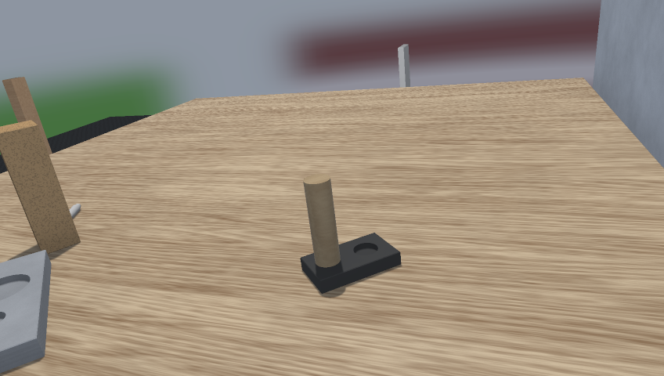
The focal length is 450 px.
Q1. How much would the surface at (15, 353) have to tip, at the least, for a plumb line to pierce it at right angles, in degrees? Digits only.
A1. 90

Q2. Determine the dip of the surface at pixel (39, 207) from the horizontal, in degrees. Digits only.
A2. 90

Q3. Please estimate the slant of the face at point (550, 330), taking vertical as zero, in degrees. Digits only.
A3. 90

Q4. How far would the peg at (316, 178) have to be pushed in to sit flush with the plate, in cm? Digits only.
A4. 6.4

